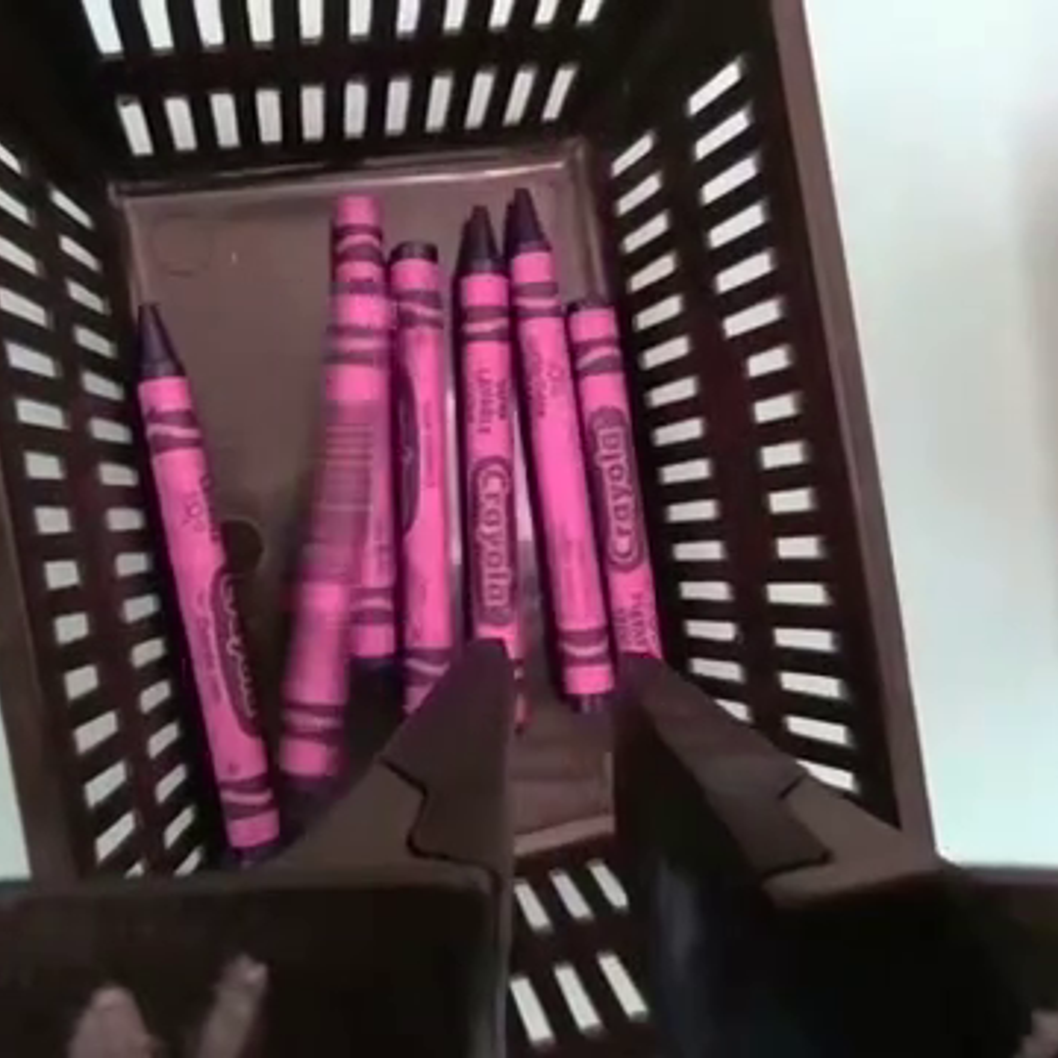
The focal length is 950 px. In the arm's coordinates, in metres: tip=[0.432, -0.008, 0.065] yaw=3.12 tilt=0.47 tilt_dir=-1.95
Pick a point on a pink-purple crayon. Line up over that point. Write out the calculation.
Pink-purple crayon: pixel (580, 633)
Going straight down, the gripper lands at: (482, 659)
Offset right in the picture ≈ 0.014 m
Offset up in the picture ≈ 0.005 m
Picture right, in the arm's axes = (cos(yaw), sin(yaw)) = (cos(3.12), sin(3.12)) = (-1.000, 0.022)
Picture up, in the arm's axes = (-sin(yaw), cos(yaw)) = (-0.022, -1.000)
Move = offset right × picture right + offset up × picture up = 0.014 × (-1.000, 0.022) + 0.005 × (-0.022, -1.000) = (-0.014, -0.005) m
New position = tip + move = (0.432, -0.008) + (-0.014, -0.005) = (0.418, -0.013) m
Distance to move = √((-0.014)² + (-0.005)²) = 0.015 m
Already lined up (within 0.02 m)? 0.015 < 0.02, so yes
